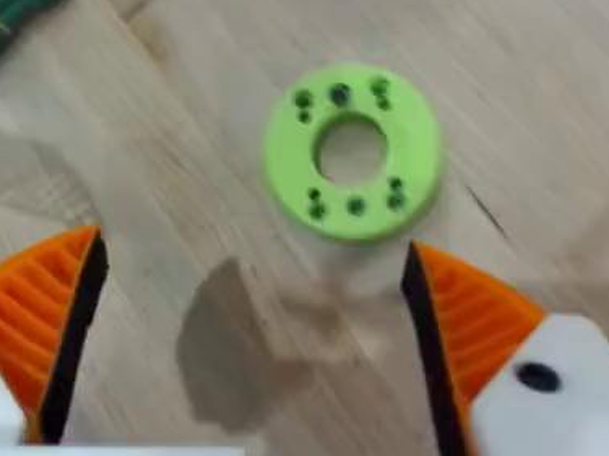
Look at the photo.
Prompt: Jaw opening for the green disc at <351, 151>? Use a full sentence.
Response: The green disc at <351, 151> is roughly 8.9 centimeters across.

